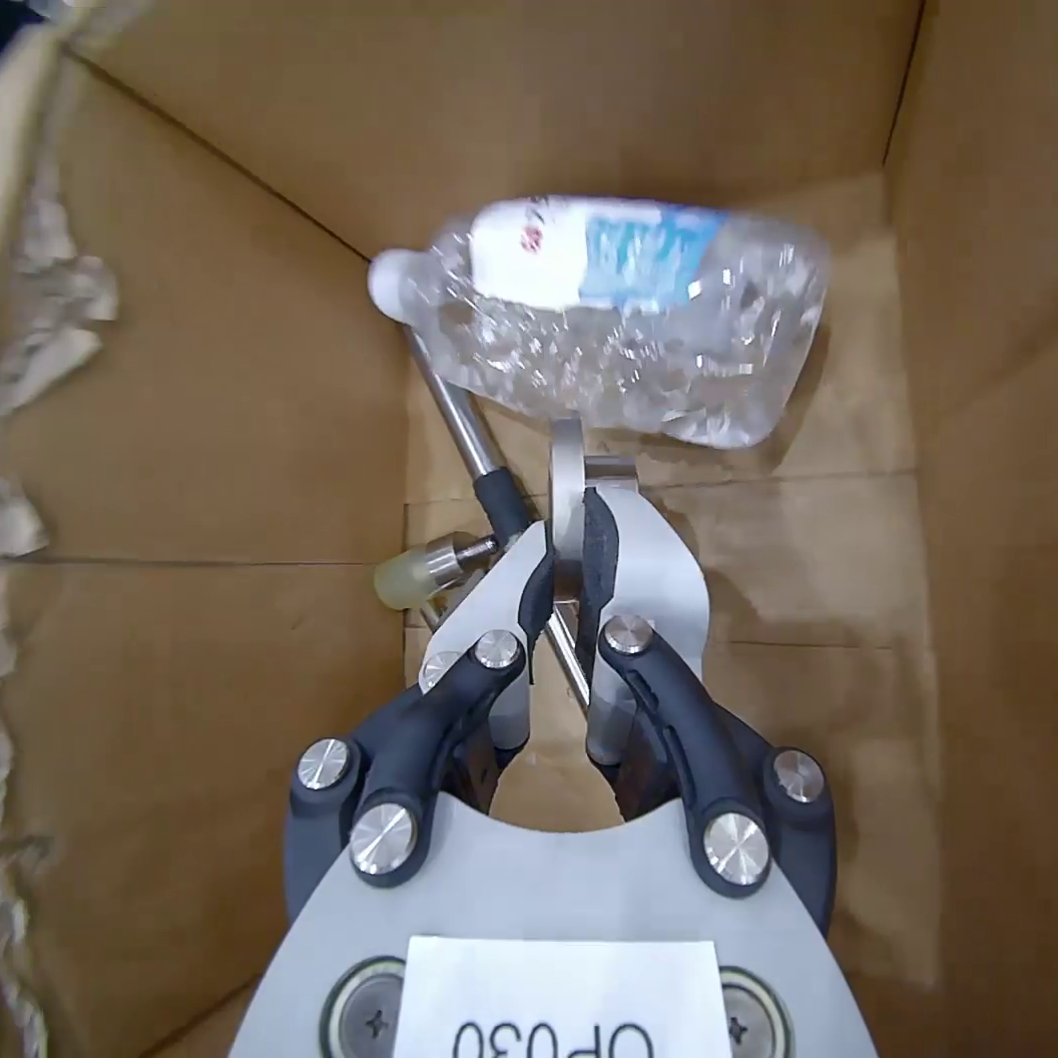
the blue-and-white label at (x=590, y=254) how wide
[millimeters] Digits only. 34
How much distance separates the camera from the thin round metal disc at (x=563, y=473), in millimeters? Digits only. 121
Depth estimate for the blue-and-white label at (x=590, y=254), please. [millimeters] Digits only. 150
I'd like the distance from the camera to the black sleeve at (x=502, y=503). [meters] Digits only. 0.204
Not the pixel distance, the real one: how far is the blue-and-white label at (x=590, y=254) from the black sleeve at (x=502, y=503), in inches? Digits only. 3.9
